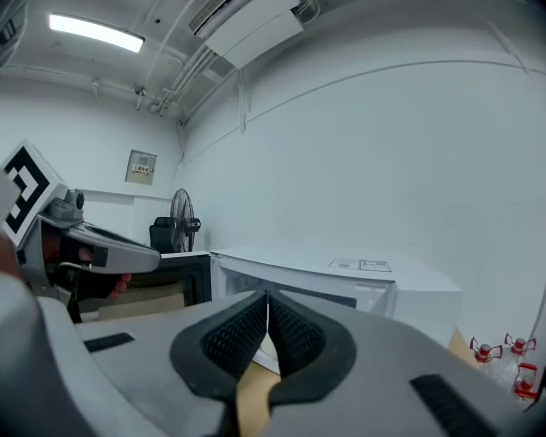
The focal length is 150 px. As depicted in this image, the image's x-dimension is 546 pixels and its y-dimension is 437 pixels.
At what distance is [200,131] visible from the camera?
1.98m

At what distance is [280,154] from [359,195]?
0.64m

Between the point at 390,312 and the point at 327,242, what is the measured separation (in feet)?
2.47

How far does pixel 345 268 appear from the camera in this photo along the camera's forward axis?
216 millimetres

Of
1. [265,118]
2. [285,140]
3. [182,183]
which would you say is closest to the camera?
[285,140]

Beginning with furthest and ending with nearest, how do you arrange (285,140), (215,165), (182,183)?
1. (182,183)
2. (215,165)
3. (285,140)

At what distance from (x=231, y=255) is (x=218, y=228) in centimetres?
130.2

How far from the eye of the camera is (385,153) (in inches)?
26.29

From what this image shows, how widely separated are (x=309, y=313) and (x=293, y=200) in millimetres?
956

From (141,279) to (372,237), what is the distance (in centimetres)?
90.2

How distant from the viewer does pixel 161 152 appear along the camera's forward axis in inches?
82.42

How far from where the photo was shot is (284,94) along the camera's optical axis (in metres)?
1.08

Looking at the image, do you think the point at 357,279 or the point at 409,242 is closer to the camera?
the point at 357,279

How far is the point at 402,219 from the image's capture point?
0.62 meters

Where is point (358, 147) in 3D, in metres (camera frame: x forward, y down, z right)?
(0.756, -0.408, 0.496)

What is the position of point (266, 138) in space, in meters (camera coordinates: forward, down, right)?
(1.175, -0.673, -0.053)

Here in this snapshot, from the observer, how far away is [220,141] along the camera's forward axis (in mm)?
1593

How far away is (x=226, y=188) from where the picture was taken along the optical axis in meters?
1.46

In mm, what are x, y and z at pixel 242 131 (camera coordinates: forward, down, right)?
(1368, -874, -305)

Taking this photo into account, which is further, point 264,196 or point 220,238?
point 220,238

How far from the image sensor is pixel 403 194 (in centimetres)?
61.8

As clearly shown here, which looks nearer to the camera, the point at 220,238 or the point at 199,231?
the point at 220,238

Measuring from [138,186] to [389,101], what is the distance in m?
3.09
